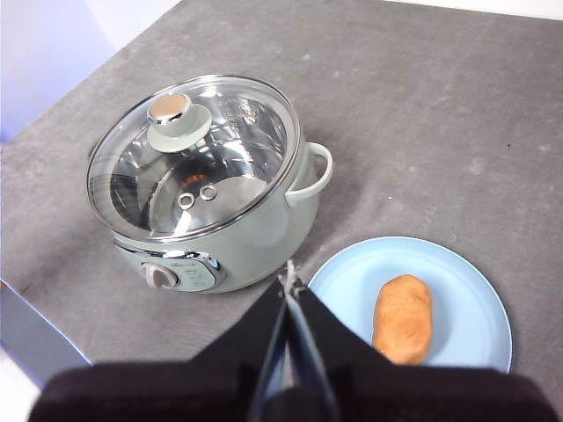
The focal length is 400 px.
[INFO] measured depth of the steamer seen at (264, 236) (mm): 399
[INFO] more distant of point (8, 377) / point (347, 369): point (8, 377)
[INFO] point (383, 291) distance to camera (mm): 383
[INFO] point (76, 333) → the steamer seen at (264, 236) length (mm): 277
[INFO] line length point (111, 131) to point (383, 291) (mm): 349
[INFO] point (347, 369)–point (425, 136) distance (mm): 531
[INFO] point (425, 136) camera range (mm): 548
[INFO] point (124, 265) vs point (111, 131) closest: point (111, 131)
